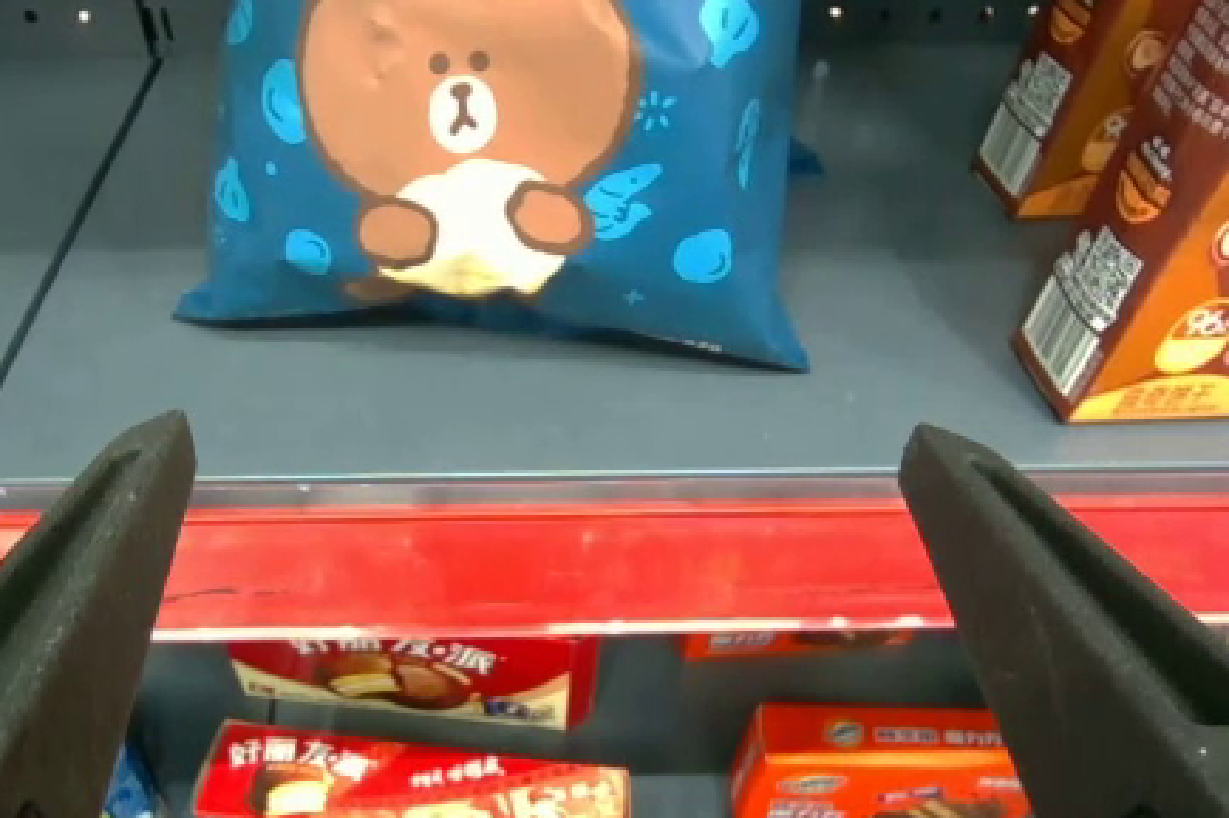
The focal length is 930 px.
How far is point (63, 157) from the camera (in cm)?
37.5
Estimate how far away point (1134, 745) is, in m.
0.079
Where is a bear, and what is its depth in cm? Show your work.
Pixel: (471, 63)
Opposite edges: (310, 133), (627, 133)
Size in pixels = 627 − 310 = 317 px
Actual size ≈ 8.6 cm
Depth = focal length × actual size ÷ size in pixels = 930 × 8.6 ÷ 317 = 25.2 cm
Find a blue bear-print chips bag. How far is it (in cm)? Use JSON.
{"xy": [502, 140], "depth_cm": 24.7}
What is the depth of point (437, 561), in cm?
27.5
